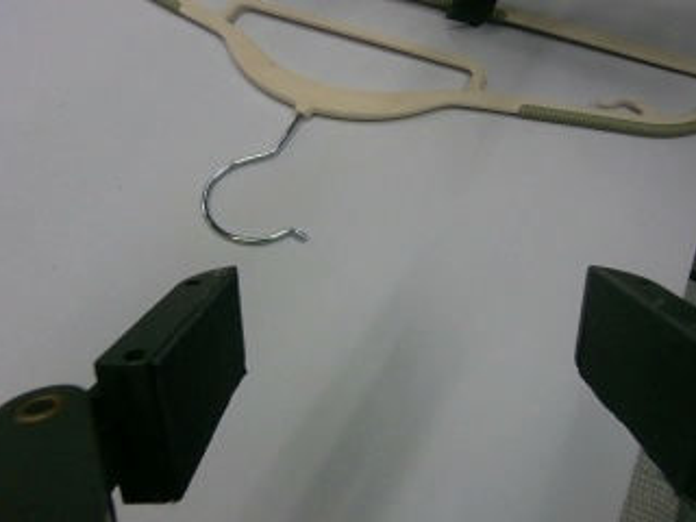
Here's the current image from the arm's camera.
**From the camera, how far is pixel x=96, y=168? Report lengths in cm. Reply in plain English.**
Seen from the camera, pixel x=96, y=168 lies at a depth of 21.7 cm.

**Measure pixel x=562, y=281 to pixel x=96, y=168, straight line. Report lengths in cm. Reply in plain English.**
The actual distance between pixel x=562, y=281 and pixel x=96, y=168 is close to 20.9 cm.

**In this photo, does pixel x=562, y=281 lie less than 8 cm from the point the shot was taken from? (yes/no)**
No

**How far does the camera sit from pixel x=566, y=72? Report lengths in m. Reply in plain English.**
Looking through the camera, pixel x=566, y=72 is about 0.260 m away.

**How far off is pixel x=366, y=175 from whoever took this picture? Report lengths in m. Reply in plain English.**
From where the picture was taken, pixel x=366, y=175 is about 0.219 m away.

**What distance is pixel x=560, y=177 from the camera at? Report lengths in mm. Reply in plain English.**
The camera sees pixel x=560, y=177 at a depth of 221 mm.

